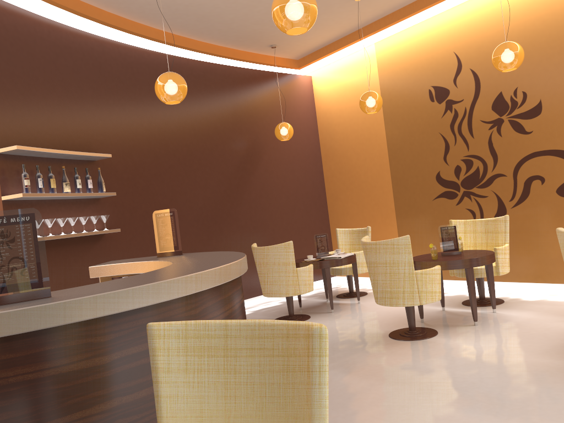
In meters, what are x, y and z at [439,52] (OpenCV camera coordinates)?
(2.23, -2.25, 6.90)

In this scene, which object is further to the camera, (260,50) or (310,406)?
(260,50)

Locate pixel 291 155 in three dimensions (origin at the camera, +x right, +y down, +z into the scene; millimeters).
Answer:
(158, -973, 8498)

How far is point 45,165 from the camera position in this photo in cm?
512

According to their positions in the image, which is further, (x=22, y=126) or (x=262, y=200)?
(x=262, y=200)

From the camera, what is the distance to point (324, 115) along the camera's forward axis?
8.80 meters

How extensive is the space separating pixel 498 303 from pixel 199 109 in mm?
4816

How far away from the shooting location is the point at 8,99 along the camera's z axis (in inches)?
188

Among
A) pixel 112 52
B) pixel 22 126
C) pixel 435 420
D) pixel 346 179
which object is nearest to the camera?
pixel 435 420

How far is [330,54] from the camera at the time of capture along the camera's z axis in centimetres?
804

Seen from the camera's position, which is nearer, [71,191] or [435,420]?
[435,420]

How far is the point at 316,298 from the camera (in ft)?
24.5

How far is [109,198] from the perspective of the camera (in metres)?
5.88

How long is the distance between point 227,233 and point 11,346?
5477mm

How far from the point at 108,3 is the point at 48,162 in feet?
6.53

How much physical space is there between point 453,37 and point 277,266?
3985mm

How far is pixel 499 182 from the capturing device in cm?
640

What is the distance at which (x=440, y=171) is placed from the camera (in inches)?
278

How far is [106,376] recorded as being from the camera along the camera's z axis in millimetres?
2160

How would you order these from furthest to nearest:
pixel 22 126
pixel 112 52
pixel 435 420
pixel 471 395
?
pixel 112 52 > pixel 22 126 > pixel 471 395 > pixel 435 420

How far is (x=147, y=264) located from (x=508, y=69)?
13.2 ft

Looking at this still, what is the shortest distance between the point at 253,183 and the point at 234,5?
2.78 meters

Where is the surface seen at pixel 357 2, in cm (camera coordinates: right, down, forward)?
(100, -276, 644)
